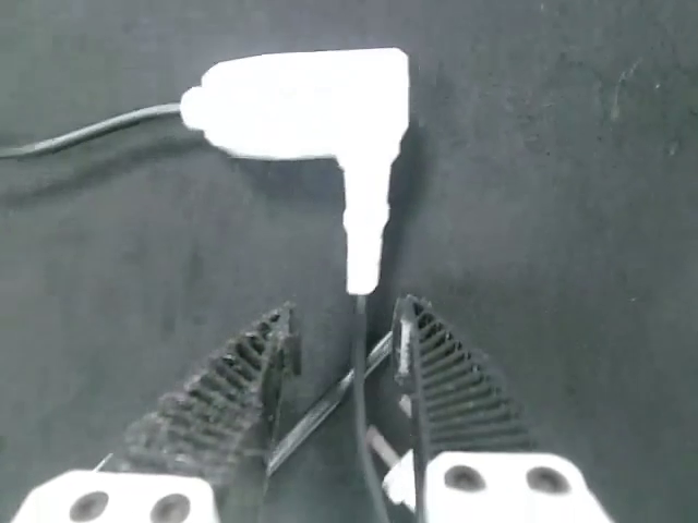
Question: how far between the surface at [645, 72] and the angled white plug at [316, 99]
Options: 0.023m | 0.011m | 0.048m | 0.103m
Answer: 0.103m

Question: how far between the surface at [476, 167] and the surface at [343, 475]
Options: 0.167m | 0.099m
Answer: 0.099m

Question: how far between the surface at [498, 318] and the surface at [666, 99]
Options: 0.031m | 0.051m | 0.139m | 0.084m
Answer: 0.084m

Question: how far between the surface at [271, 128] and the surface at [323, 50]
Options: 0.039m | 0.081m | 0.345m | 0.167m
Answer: 0.039m

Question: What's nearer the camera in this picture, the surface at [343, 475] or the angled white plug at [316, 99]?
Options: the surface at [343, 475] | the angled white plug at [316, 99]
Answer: the angled white plug at [316, 99]

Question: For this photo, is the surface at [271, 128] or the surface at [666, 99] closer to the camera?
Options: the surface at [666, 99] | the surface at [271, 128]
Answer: the surface at [271, 128]

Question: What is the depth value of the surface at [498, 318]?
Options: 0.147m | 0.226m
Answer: 0.147m

